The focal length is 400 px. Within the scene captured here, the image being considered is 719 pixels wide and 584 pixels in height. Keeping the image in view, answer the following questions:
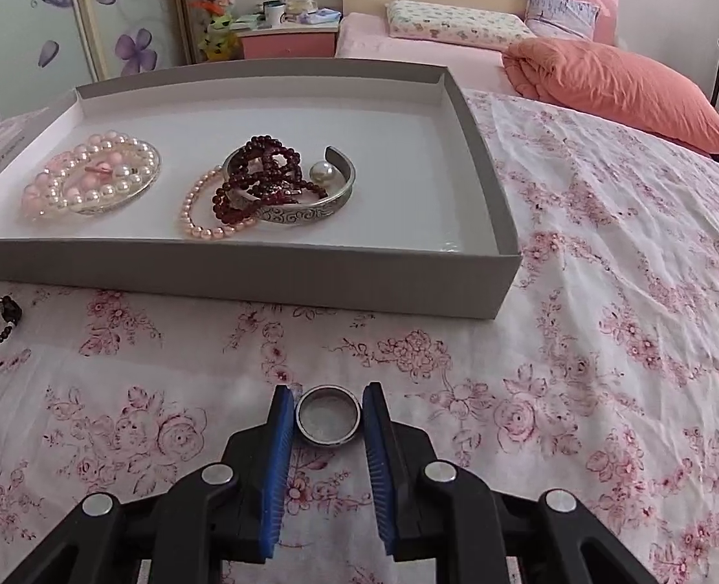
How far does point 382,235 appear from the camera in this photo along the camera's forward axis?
179 millimetres

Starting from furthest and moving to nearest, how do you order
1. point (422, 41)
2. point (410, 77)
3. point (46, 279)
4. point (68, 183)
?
point (422, 41)
point (410, 77)
point (68, 183)
point (46, 279)

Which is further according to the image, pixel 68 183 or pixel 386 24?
pixel 386 24

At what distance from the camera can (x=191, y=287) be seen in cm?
14.5

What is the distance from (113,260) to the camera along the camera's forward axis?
134 mm

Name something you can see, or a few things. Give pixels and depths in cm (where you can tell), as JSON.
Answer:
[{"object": "pink floral cloth", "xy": [621, 331], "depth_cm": 15.0}, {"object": "tray", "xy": [226, 273], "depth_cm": 13.7}, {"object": "silver ring", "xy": [328, 415]}]

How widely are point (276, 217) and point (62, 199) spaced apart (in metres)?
0.132

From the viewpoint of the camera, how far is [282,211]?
0.172 meters

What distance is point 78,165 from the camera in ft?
0.640

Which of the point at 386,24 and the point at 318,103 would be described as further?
the point at 386,24

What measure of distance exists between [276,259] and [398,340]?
0.172 ft

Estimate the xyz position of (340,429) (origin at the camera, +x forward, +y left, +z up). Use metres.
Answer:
(0.121, 0.006, -0.043)

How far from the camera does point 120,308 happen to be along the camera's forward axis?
14.7 centimetres

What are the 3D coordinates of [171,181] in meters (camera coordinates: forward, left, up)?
(0.205, 0.107, 0.064)

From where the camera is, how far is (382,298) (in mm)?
143

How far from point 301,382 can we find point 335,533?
5.2cm

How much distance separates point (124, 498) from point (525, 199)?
232 mm

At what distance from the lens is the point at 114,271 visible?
0.140 metres
